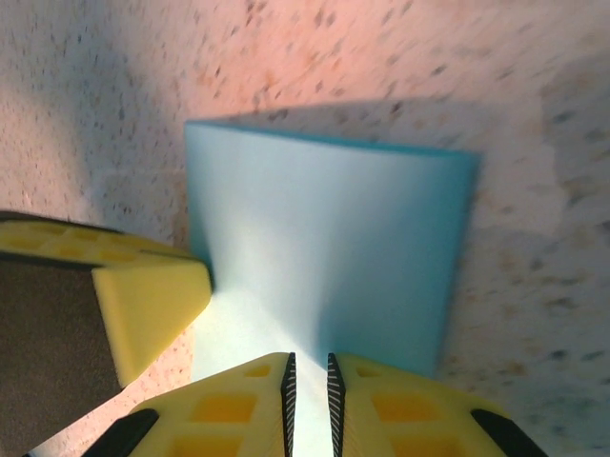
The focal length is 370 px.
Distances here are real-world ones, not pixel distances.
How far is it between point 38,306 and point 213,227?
0.051 metres

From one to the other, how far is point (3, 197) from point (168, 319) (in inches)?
9.07

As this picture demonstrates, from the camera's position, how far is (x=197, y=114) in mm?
117

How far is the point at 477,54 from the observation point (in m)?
0.067

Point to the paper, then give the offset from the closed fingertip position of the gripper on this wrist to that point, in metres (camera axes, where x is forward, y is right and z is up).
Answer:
(334, 239), offset (-0.002, 0.005, 0.033)

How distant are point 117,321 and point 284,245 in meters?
0.048

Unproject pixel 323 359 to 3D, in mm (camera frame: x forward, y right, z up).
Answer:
(103, 5, -35)

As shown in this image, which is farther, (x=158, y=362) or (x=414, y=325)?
(x=158, y=362)

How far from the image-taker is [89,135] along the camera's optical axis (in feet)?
0.534

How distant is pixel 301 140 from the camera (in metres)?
0.093

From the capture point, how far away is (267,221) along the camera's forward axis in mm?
104

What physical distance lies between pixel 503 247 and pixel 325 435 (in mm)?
79

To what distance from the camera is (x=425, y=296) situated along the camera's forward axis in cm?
8.1

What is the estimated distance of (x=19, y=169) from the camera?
22.6cm

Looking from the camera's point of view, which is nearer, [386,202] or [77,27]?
[386,202]

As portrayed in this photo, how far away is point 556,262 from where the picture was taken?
67mm

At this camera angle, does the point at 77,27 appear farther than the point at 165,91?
Yes

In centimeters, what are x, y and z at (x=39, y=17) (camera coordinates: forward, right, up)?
(16.6, -12.0, 9.7)
